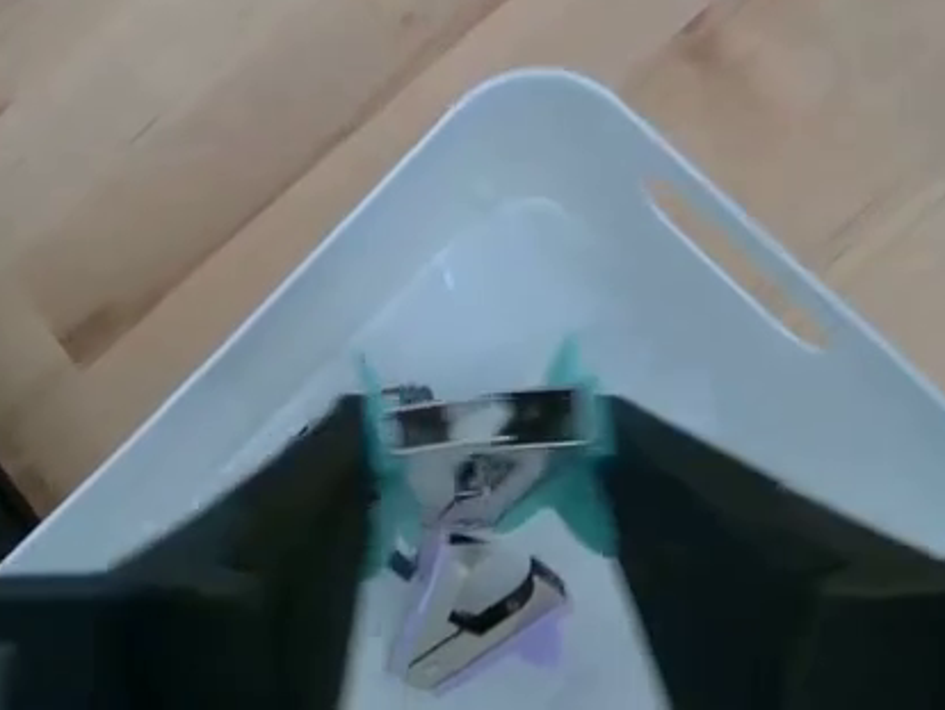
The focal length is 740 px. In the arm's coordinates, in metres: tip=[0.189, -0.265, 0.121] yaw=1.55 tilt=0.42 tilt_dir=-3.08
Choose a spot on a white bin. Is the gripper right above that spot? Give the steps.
White bin: pixel (761, 380)
Where the gripper would land: (492, 435)
Offset right in the image ≈ 0.085 m
Offset up in the image ≈ 0.005 m
Image right, in the arm's axes = (cos(yaw), sin(yaw)) = (cos(1.55), sin(1.55)) = (0.021, 1.000)
Image up, in the arm's axes = (-sin(yaw), cos(yaw)) = (-1.000, 0.021)
Move = offset right × image right + offset up × image up = 0.085 × (0.021, 1.000) + 0.005 × (-1.000, 0.021) = (-0.003, 0.085) m
New position = tip + move = (0.189, -0.265) + (-0.003, 0.085) = (0.186, -0.180) m
Length of the move = √((-0.003)² + 0.085²) = 0.085 m
Lined up (within 0.02 m)? 0.085 ≥ 0.02, so no
